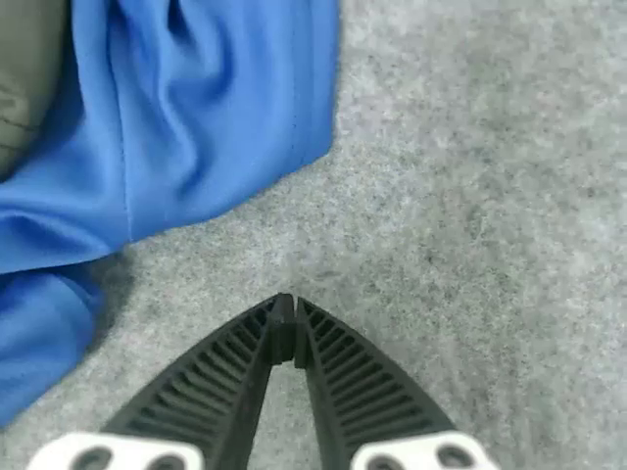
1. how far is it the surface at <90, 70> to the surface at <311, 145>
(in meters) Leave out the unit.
0.070
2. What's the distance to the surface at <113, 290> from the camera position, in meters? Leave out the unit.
0.142
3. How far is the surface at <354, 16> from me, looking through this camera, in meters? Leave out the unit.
0.147
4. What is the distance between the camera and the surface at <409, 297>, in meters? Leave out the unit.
0.139
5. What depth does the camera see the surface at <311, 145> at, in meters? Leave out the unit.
0.142
